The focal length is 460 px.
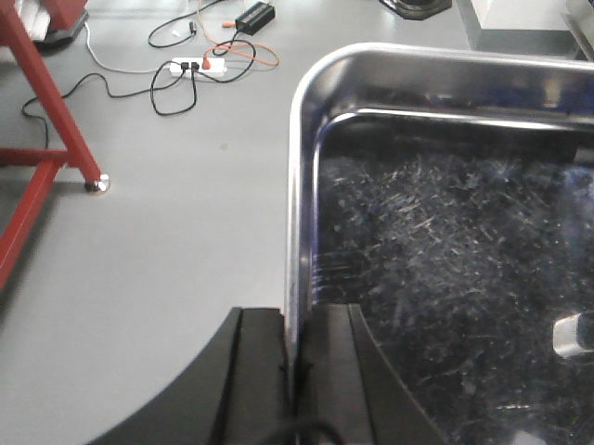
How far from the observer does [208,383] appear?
0.271ft

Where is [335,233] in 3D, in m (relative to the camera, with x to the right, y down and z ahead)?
(0.023, 0.015, 0.213)

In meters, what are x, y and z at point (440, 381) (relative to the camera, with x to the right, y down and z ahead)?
(0.064, 0.075, 0.191)

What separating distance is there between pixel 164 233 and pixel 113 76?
0.855 meters

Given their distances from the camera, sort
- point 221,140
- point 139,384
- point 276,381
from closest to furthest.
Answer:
point 276,381 → point 139,384 → point 221,140

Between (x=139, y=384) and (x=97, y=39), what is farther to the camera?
(x=97, y=39)

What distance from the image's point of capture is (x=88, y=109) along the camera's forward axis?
1771 millimetres

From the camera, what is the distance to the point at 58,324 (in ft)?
3.974

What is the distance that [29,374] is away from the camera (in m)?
1.150

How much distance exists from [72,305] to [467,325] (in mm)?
1255

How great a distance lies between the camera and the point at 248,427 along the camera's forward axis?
78 mm

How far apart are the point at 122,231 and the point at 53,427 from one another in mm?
543

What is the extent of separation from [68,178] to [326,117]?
1.592 metres

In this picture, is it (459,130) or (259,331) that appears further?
(459,130)

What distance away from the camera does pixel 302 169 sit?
21.4cm

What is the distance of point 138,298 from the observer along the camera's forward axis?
1247mm

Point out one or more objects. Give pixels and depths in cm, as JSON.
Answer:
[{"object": "grey floor", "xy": [186, 231], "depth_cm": 139.0}, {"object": "red frame leg", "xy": [56, 120], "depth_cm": 141.9}, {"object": "power strip", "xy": [196, 66], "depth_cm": 214.5}]

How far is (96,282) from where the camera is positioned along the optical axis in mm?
1283
